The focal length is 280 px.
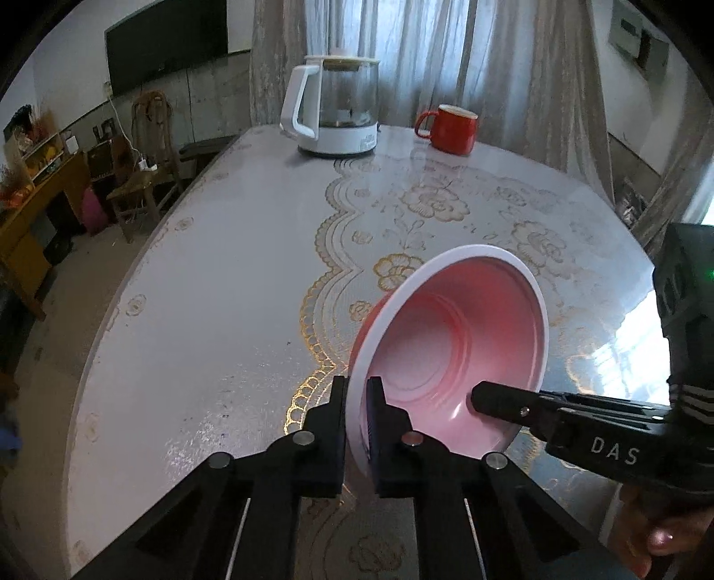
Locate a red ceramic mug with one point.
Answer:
[451, 130]

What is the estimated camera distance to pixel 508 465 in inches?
2.33

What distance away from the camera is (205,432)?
0.485 ft

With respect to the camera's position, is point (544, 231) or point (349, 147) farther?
point (349, 147)

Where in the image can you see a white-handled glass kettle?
(335, 116)

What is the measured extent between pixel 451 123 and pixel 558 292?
1.176 ft

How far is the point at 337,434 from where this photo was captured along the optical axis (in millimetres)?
79

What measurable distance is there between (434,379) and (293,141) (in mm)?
469

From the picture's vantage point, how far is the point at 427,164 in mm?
391

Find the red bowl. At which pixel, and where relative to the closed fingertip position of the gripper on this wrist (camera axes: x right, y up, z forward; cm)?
(451,343), offset (5.6, 1.6, 2.0)

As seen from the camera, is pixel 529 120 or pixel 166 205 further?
pixel 166 205

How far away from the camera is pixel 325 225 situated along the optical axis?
27.3 cm

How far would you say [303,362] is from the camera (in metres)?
0.184

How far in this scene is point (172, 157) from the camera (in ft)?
4.508

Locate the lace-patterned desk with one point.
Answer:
(214, 285)

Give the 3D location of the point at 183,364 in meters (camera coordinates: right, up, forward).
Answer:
(-0.128, -0.040, 0.174)

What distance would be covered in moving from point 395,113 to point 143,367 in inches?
65.40

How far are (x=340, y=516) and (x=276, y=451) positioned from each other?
99 mm

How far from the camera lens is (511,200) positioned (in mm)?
354

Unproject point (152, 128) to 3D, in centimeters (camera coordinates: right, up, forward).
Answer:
(-138.7, 125.4, 116.4)

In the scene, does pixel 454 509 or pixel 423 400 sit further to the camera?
pixel 423 400
